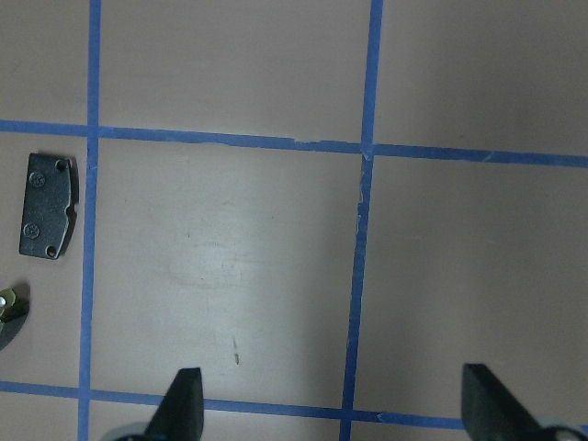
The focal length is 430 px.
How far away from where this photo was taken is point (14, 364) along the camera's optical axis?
39.0 cm

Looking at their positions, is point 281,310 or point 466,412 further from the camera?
point 281,310

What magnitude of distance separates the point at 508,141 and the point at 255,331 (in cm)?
27.4

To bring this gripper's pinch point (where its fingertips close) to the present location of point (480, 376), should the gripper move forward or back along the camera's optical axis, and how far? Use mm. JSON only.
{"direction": "back", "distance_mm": 27}

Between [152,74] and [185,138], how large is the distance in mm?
61

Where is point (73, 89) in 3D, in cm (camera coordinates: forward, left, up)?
(36.9, 19.4, 11.5)

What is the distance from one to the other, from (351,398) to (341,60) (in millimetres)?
297

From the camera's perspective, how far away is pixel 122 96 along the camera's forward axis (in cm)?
36.8

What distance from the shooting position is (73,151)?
37.3cm

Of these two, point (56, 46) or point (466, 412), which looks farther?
point (56, 46)

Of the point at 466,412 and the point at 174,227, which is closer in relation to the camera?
the point at 466,412

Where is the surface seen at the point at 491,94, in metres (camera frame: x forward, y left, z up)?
(0.360, -0.165, 0.108)

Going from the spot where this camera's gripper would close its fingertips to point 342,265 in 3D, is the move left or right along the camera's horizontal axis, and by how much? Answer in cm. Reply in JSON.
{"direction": "right", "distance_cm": 2.8}

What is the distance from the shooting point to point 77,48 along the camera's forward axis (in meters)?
0.366

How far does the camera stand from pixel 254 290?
1.243 feet

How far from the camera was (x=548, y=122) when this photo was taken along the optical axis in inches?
14.21

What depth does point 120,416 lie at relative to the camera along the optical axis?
0.391 m

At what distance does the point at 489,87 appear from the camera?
36.0 centimetres

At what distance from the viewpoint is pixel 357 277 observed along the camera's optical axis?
376mm

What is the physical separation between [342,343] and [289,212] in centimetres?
12.6

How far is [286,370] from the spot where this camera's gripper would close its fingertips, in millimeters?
237

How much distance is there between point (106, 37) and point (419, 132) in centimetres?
28.0

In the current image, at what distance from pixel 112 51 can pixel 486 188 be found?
13.47 inches

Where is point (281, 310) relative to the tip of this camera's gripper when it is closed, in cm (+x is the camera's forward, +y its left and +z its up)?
(21.9, 2.6, -2.1)

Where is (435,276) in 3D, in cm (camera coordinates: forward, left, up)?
(37.4, -12.2, -4.7)
